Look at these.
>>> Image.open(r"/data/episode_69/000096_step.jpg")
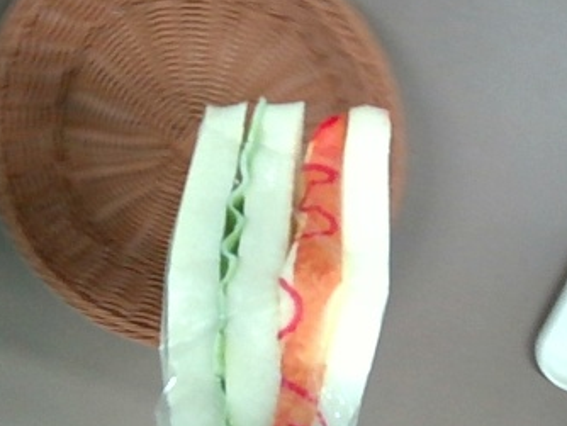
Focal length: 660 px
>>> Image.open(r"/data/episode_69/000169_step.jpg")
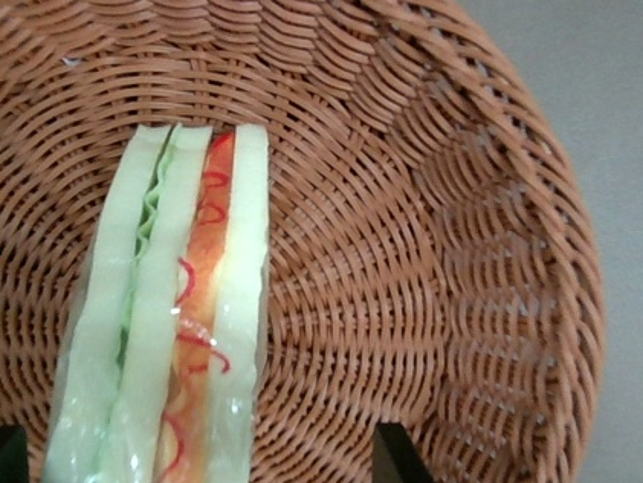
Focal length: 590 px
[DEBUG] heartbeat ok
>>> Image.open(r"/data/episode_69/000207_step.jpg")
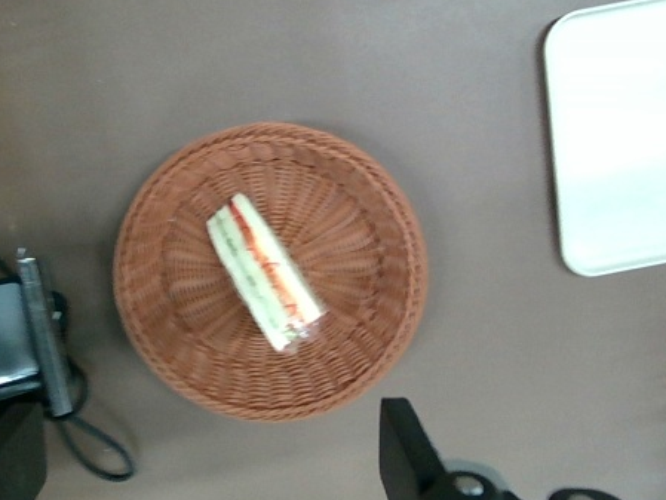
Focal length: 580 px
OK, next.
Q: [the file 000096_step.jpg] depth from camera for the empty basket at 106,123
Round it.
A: Roughly 51 cm.
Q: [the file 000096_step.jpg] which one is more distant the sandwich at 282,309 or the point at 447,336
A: The point at 447,336 sits farther back.
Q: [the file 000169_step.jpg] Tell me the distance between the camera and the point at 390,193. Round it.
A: Depth: 23 cm.
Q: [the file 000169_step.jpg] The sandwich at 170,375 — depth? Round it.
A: The camera is 14 cm from the sandwich at 170,375.
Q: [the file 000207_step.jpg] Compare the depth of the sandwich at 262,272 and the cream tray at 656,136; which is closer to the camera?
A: It looks like the sandwich is nearer.
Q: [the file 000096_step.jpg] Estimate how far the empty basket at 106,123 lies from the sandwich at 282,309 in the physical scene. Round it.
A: About 41 cm apart.
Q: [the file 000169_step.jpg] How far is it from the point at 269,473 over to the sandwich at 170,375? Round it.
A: 12 cm or so.
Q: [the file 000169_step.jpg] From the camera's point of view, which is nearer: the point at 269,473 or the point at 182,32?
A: That would be the point at 182,32.
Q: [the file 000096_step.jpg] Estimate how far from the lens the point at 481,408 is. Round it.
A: I'd estimate 53 cm.
